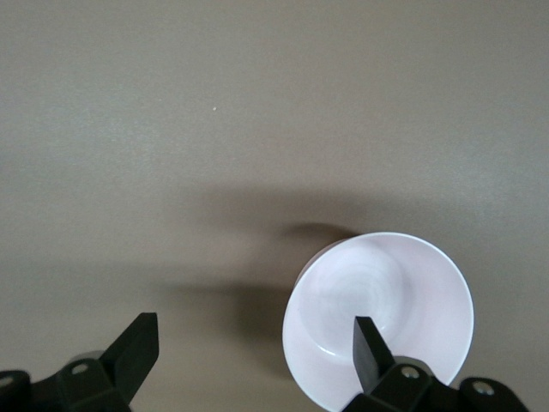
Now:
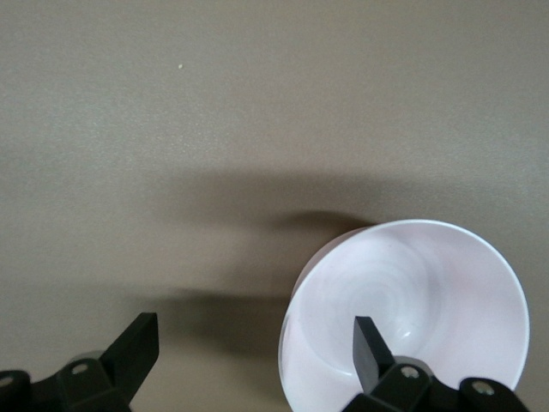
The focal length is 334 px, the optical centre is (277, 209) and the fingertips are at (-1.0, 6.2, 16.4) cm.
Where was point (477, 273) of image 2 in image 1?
[438, 277]
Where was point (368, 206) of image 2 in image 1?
[356, 220]
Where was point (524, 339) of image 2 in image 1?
[470, 330]
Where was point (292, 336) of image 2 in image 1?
[293, 322]
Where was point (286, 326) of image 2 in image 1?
[288, 313]
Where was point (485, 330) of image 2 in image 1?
[444, 322]
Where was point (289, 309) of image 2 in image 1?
[290, 300]
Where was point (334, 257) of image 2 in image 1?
[328, 260]
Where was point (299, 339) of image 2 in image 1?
[298, 325]
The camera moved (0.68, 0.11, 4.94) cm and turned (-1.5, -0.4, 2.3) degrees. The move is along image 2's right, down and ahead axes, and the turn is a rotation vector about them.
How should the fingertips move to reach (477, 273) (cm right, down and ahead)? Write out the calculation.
In image 1: (438, 277)
Lens distortion: small
With the camera's turn undone = (438, 277) rotated by (1.5, 0.4, -2.3) degrees = (443, 262)
Disparity in x = 443 - 477 = -34 px
Pixels from centre = 443 - 277 = 166 px
Depth = (focal length · move right - pixels from centre · move ahead) / disparity = (334 · 0.68 - 166 · 4.94) / (-34) = (227.12 - 820.04) / (-34) = -592.92 / (-34) = 17.4 cm
Right of the camera ≈ 10.6 cm
Down from the camera ≈ 3.4 cm
From the fingertips = (right, down, depth) - fingertips = (10.6, 3.4, 17.4) - (-1.0, 6.2, 16.4) = (11.6, -2.8, 1.0) cm
Between the fingers? no
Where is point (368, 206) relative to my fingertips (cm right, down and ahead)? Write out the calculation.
In image 1: (356, 220)
Lens distortion: small
With the camera's turn undone = (356, 220) rotated by (1.5, 0.4, -2.3) degrees = (359, 208)
Disparity in x = 359 - 368 = -9 px, too small to triangulate
Depth ≈ 18.9 cm
Right of the camera = (x - centre x) · depth / focal length = (368 - 277) · 18.9 / 334 = 5.1 cm
Down from the camera = (y - centre y) · depth / focal length = (206 - 209) · 18.9 / 334 = -0.2 cm
From the fingertips = (right, down, depth) - fingertips = (5.1, -0.2, 18.9) - (-1.0, 6.2, 16.4) = (6.1, -6.4, 2.5) cm
Between the fingers? no
